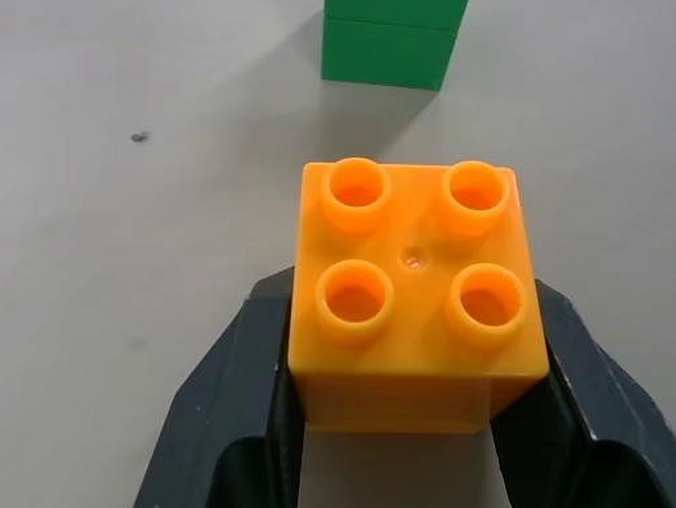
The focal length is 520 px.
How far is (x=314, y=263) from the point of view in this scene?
0.250ft

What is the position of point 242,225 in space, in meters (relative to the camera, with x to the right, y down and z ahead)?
(-0.020, -0.006, 0.112)

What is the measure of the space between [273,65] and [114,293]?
0.236 ft

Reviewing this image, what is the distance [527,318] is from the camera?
71 mm

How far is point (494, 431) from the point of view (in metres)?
0.082

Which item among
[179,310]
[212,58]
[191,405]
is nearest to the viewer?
[191,405]

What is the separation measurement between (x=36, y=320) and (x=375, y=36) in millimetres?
96

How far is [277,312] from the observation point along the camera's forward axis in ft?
0.259

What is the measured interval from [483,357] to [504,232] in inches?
0.80

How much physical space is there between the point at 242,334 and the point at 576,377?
0.045 metres

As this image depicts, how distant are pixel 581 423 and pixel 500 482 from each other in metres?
0.023

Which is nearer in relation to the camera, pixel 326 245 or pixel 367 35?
pixel 326 245

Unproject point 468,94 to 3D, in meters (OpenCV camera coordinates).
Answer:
(0.034, -0.041, 0.133)

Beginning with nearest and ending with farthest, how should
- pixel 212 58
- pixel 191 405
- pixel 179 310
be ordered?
pixel 191 405
pixel 179 310
pixel 212 58

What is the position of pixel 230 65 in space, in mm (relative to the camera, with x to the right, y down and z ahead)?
(-28, -50, 138)

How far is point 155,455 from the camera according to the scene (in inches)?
2.38

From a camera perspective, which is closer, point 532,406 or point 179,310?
point 532,406

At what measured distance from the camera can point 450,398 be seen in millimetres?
75

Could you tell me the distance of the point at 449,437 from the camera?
80 mm

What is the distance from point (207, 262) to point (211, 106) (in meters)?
0.046

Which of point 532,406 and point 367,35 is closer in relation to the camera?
point 532,406

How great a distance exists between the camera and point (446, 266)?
7.5 centimetres

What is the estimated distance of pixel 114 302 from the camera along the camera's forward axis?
0.104 m
